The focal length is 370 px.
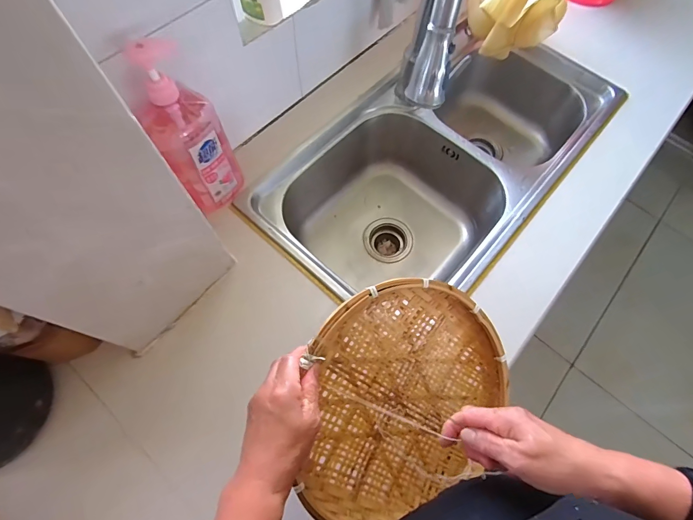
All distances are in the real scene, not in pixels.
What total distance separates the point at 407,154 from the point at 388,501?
0.66 metres

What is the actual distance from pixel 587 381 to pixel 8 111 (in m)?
1.54

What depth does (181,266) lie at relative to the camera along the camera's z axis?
50.3cm

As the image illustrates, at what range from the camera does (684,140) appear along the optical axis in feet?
5.03

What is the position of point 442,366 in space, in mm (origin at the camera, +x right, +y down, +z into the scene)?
(133, 148, 500)

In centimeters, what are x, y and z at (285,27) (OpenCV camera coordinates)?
(-9.8, -37.5, 60.6)

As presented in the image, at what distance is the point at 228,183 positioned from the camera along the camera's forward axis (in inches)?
24.21

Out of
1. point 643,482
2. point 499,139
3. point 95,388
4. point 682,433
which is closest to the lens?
point 643,482

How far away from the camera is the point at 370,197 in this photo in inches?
34.16

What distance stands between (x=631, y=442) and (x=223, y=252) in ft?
4.58

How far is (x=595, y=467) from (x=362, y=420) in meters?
0.24

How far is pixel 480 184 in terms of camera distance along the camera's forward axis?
2.461 feet

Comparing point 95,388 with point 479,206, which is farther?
point 479,206

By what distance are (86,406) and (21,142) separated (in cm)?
39.3

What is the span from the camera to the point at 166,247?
451 mm

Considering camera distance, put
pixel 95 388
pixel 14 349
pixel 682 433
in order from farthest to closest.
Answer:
pixel 682 433 → pixel 95 388 → pixel 14 349

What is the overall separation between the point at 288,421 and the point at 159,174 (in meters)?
0.27

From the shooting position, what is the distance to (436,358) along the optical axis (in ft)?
1.62

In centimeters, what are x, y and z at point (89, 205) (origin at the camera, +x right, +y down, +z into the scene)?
(-22.2, -4.7, 32.8)

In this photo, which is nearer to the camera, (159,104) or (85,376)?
(159,104)

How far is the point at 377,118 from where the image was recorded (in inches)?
29.86

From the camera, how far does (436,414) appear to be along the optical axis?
0.49m

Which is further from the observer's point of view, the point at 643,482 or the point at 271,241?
the point at 271,241
